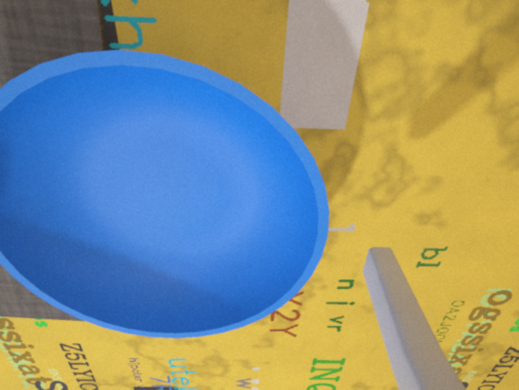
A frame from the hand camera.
With respect to the fingers, the bowl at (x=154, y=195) is located on the left.
Point (x=480, y=170) sits 120mm from the camera.
In this image, point (x=480, y=170) sits on the gripper's right.
